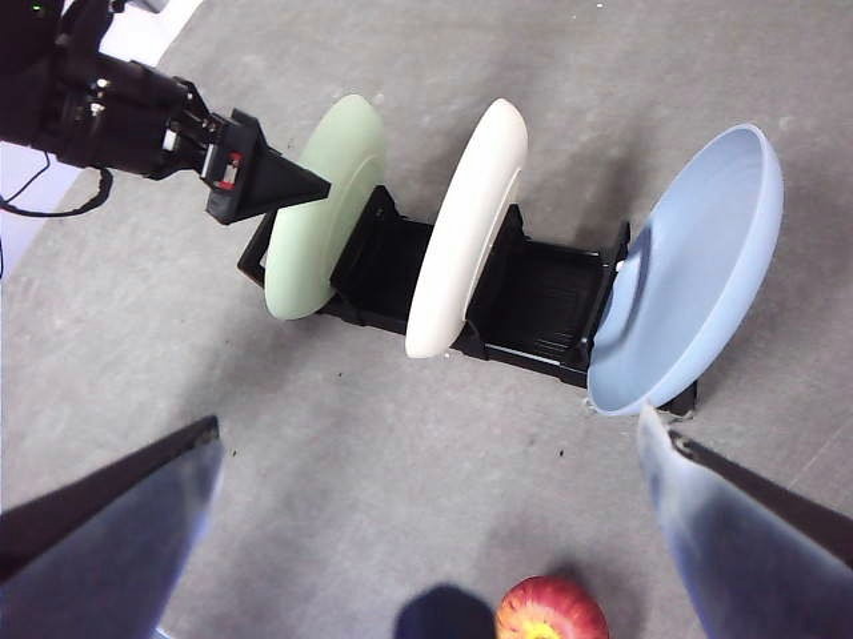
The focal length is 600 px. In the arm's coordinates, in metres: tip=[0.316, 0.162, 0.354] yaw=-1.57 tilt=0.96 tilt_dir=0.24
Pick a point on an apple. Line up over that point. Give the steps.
Apple: pixel (553, 609)
Going straight down, the gripper lands at: (576, 594)
Error right in the image ≈ -0.014 m
Error up in the image ≈ -0.008 m
Image right, in the arm's axes = (cos(yaw), sin(yaw)) = (cos(-1.57), sin(-1.57)) = (0.001, -1.000)
Image up, in the arm's axes = (-sin(yaw), cos(yaw)) = (1.000, 0.001)
Move = error right × image right + error up × image up = -0.014 × (0.001, -1.000) + (-0.008) × (1.000, 0.001) = (-0.008, 0.014) m
Goal = tip + move = (0.316, 0.162) + (-0.008, 0.014) = (0.308, 0.176) m
Length of the move = √((-0.008)² + 0.014²) = 0.016 m
Lined up before moving (within 0.02 m)? 0.016 < 0.02, so yes
